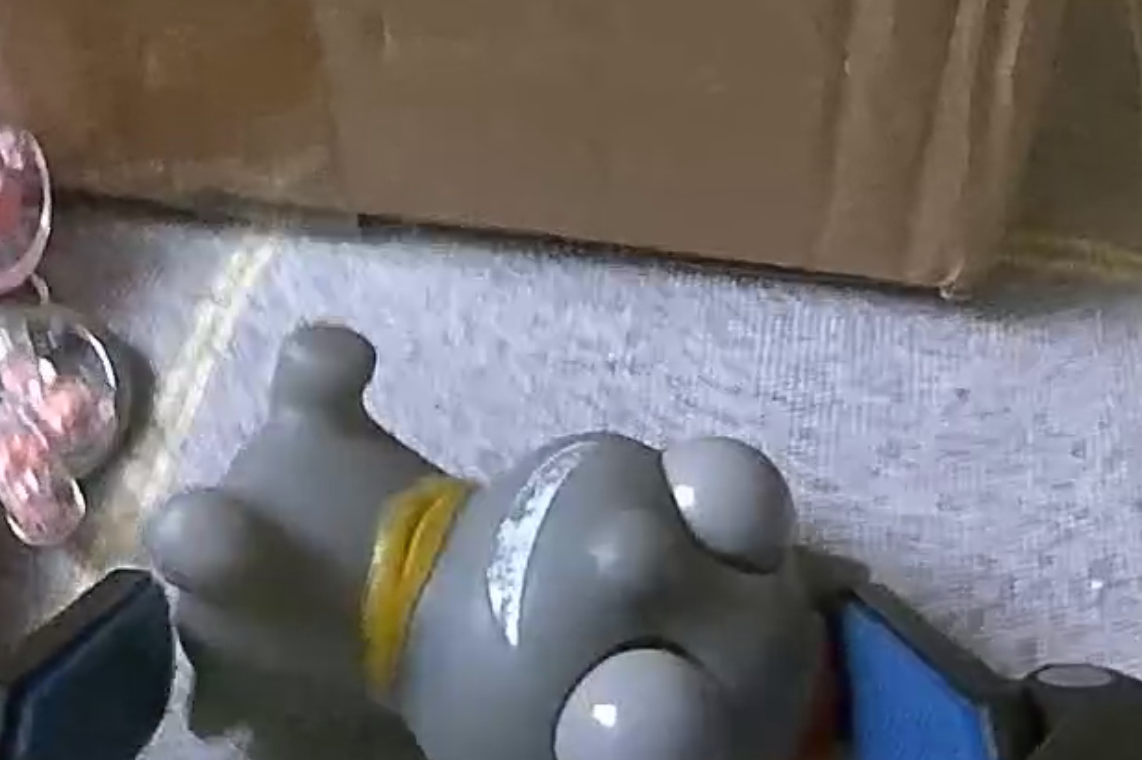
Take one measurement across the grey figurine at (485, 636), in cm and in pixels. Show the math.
True size ~ 6.5 cm
Endpoints: (145, 538), (808, 730)
Apparent size = sqrt((808 - 145)**2 + (730 - 538)**2) = 690 px
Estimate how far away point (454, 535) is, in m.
0.128
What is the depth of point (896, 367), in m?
0.196
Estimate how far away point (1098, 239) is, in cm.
21.0
